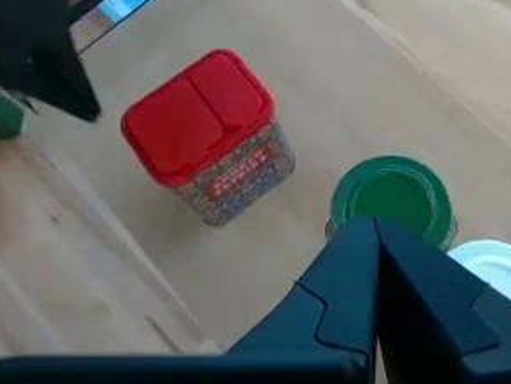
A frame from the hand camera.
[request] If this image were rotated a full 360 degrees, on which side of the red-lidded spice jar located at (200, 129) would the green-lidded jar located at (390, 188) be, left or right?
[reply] Right
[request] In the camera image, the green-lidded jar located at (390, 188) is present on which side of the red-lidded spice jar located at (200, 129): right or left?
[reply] Right
